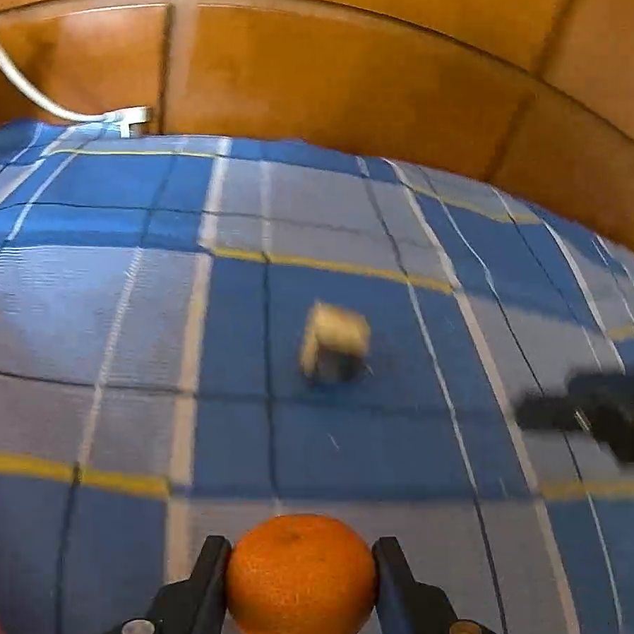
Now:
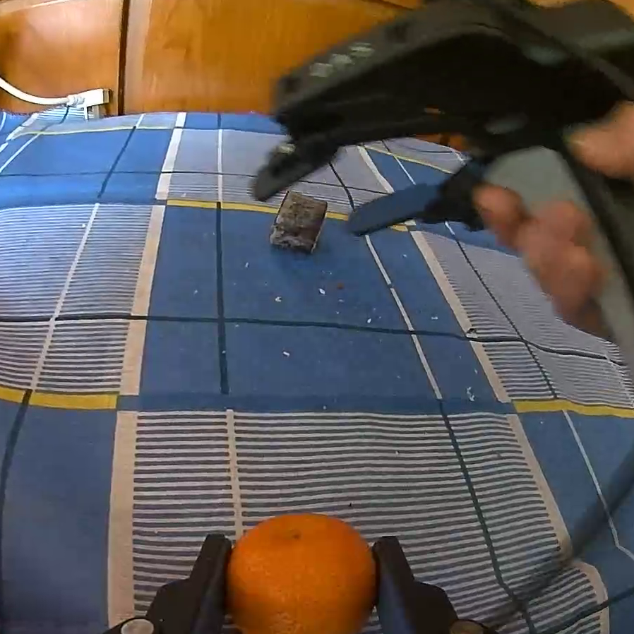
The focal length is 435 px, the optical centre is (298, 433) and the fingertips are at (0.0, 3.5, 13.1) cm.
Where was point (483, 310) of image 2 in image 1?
[521, 384]
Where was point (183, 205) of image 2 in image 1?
[230, 256]
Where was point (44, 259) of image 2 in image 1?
[86, 311]
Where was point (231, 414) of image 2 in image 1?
[278, 503]
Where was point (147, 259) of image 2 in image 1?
[193, 322]
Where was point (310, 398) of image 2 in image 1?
[353, 487]
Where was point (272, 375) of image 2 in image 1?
[319, 463]
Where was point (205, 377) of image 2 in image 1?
[254, 465]
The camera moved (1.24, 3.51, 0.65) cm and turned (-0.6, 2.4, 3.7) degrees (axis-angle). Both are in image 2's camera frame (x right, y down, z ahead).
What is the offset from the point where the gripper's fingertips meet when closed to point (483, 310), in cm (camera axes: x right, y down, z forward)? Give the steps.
Match in image 1: (521, 384)
Lens distortion: too large to triangulate
Estimated depth ≈ 24.2 cm
Right of the camera ≈ 11.4 cm
Down from the camera ≈ -7.6 cm
From the fingertips = (right, down, depth) - fingertips = (11.4, -7.6, 24.2) - (0.0, 3.5, 13.1) = (11.4, -11.1, 11.1) cm
Is that point where the fingertips would close? no
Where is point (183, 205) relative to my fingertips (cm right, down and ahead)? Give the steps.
Match in image 1: (230, 256)
Lens distortion: too large to triangulate
Estimated depth ≈ 23.8 cm
Right of the camera ≈ -7.2 cm
Down from the camera ≈ -14.3 cm
From the fingertips = (right, down, depth) - fingertips = (-7.2, -14.3, 23.8) - (0.0, 3.5, 13.1) = (-7.2, -17.8, 10.7) cm
Is that point where the fingertips would close? no
